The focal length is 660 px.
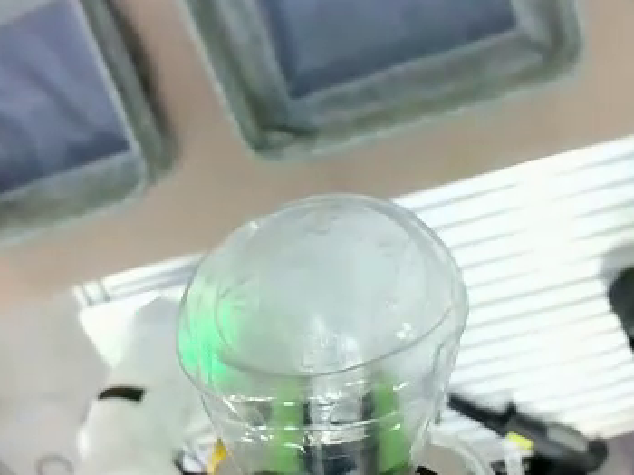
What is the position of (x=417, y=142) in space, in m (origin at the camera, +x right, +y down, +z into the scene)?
(0.091, -0.086, 0.594)

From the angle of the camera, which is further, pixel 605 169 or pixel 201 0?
pixel 605 169

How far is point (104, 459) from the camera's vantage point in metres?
0.632

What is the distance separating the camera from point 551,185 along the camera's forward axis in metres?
0.747

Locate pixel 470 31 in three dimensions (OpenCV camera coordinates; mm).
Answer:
(130, -176, 539)

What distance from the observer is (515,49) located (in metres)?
0.535

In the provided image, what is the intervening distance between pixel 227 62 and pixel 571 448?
723mm

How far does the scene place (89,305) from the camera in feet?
2.920

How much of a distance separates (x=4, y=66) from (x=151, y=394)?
1.278ft

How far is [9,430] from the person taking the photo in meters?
2.146

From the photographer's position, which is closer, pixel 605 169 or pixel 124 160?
pixel 124 160

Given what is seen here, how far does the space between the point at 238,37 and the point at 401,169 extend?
19.1 centimetres

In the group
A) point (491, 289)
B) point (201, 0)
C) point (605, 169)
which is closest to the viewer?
point (201, 0)

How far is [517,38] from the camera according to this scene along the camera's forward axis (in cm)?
53.1

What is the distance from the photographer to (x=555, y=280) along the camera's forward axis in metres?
0.804

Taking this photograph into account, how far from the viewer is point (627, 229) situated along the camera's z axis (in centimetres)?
76.5

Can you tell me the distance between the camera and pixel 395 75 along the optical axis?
564 millimetres

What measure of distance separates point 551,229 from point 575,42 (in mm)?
344

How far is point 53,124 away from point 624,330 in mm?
692

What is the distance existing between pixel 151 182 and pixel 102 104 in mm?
111

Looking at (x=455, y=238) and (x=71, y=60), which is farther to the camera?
(x=455, y=238)

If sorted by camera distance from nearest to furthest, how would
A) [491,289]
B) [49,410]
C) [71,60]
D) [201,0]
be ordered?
[201,0], [71,60], [491,289], [49,410]

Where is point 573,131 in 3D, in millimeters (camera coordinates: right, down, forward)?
(234, -97, 571)
